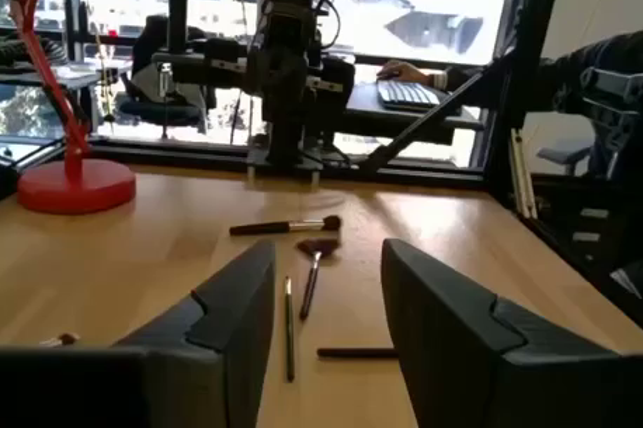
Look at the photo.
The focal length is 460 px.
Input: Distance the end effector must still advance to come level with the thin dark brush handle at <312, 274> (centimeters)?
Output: 30.5 cm
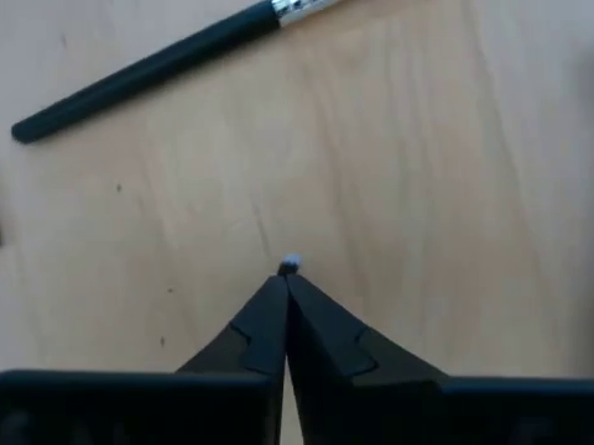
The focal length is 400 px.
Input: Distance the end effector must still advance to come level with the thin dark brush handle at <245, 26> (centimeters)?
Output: 1.4 cm
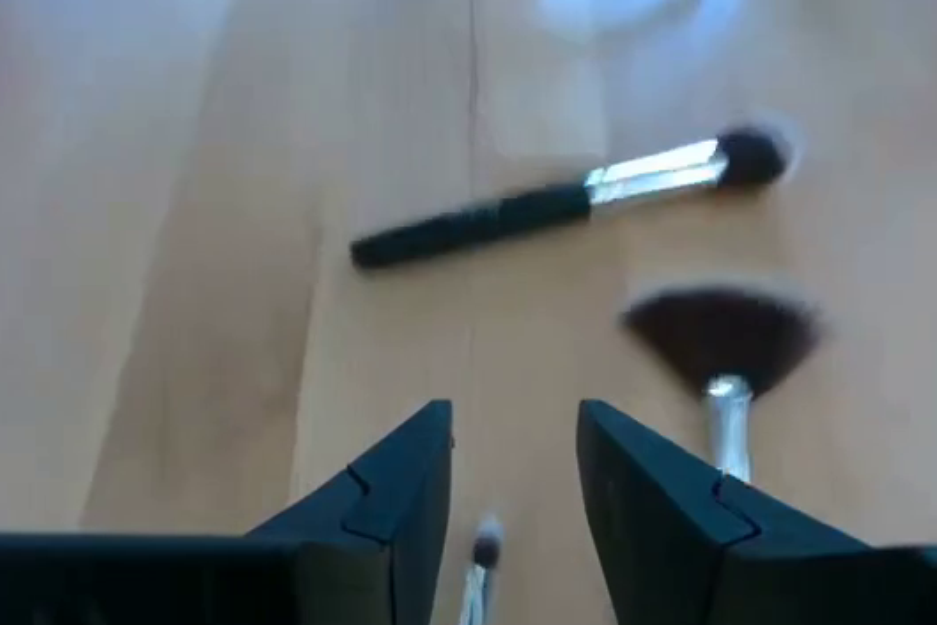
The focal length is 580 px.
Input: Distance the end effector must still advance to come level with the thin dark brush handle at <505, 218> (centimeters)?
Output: 8.0 cm
